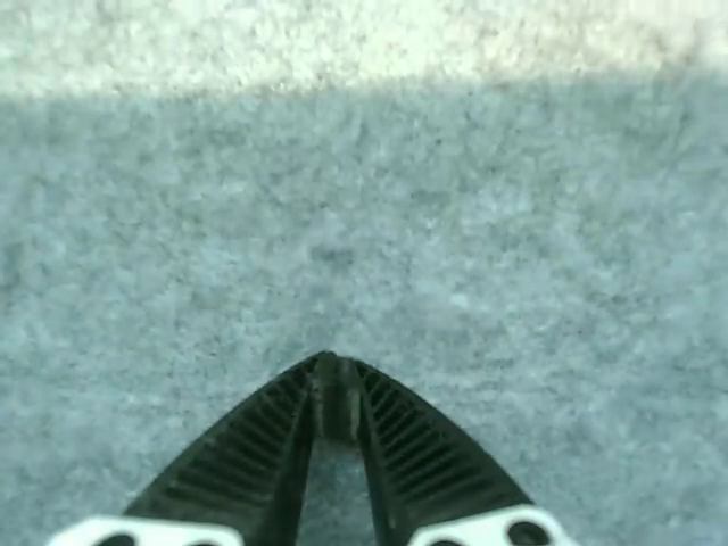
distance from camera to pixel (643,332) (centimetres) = 11.4
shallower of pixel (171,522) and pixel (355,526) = pixel (171,522)
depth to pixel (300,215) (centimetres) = 11.6
